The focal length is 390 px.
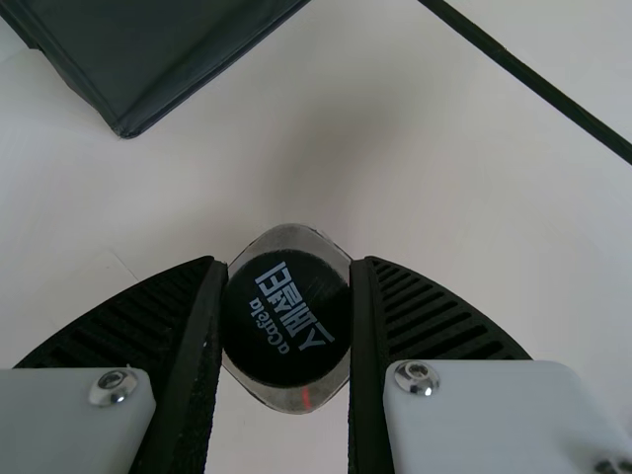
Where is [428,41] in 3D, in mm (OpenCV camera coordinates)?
(99, -166, 336)

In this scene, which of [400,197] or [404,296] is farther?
[400,197]

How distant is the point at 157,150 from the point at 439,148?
22.5 cm

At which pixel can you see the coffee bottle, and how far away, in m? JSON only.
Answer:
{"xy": [286, 332], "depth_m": 0.110}

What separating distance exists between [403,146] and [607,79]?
0.642 ft

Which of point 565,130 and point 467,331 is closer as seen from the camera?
point 467,331

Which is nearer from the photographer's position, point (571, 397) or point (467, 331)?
point (571, 397)

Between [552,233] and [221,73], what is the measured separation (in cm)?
29.5

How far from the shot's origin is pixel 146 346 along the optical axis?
0.083 metres

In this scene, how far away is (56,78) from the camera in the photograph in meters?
0.317

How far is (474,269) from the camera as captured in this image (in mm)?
285

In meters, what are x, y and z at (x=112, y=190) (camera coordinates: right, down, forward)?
(-0.156, -0.031, 0.294)

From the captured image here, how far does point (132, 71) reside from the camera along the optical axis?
0.271m

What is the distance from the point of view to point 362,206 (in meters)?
0.296

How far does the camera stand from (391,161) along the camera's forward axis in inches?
12.05

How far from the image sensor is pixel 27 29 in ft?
0.702

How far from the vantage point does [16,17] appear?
0.673 ft

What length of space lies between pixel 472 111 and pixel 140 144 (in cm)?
27.2
